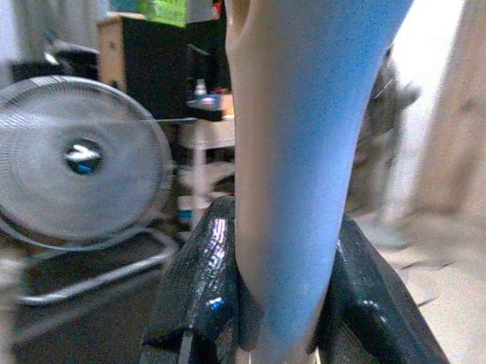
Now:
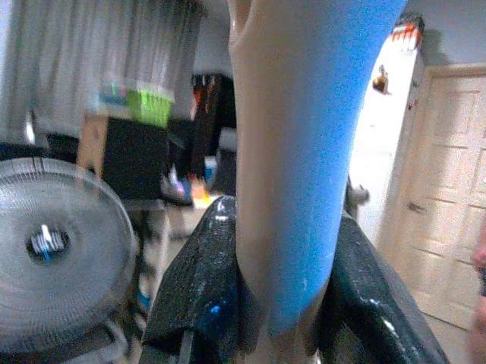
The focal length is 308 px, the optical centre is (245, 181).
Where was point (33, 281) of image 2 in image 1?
[74, 192]
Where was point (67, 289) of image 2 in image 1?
[108, 198]
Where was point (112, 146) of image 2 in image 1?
[130, 53]
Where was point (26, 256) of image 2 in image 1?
[63, 168]
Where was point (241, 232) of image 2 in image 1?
on the gripper
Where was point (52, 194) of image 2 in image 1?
[75, 105]
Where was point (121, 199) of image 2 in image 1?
[148, 112]
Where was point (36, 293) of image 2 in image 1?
[79, 202]
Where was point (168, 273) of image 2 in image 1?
on the gripper
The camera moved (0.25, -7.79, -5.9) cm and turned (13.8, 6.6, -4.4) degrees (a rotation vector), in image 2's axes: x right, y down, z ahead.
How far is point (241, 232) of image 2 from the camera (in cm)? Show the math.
Same point in image 1: it moves with the camera, so can't triangulate
Depth ≈ 6.0 cm
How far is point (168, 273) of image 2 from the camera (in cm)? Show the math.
Same point in image 1: it moves with the camera, so can't triangulate
Depth ≈ 6.5 cm
